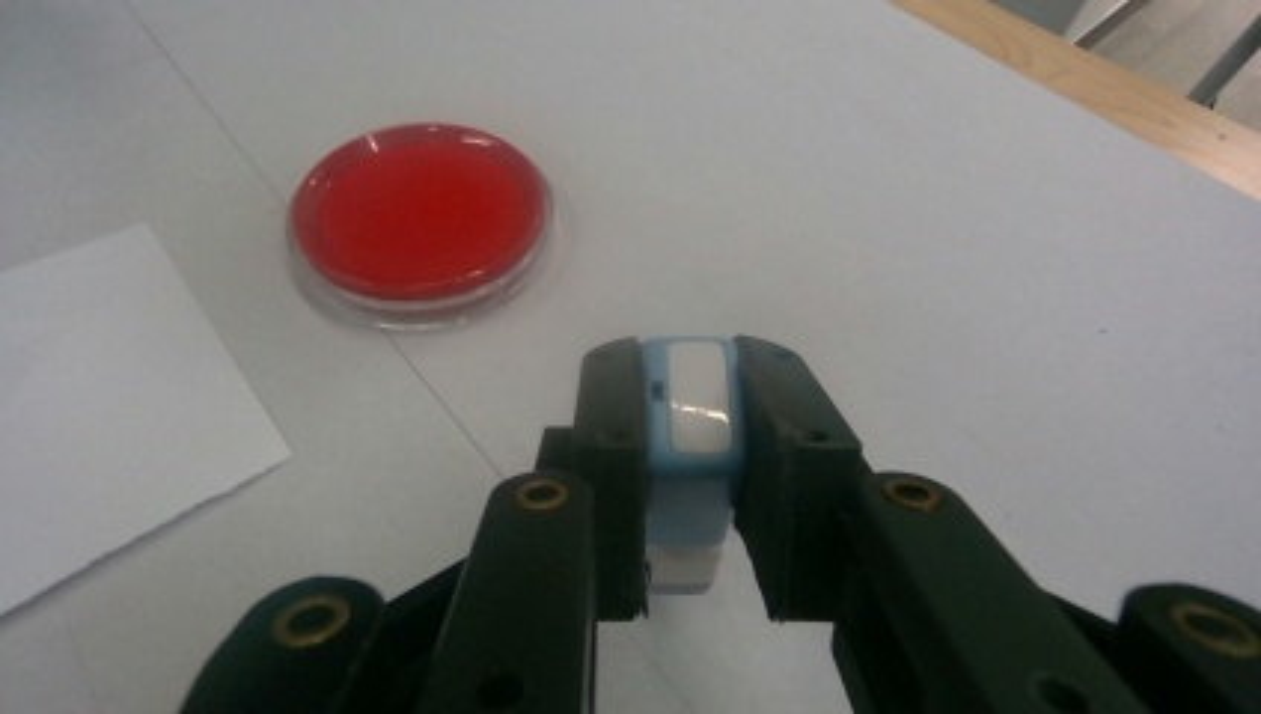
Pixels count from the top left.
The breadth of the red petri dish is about 0.074 m.
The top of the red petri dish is 0.015 m above the tabletop.
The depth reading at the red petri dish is 0.196 m.
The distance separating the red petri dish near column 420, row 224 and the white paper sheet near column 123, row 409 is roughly 0.092 m.
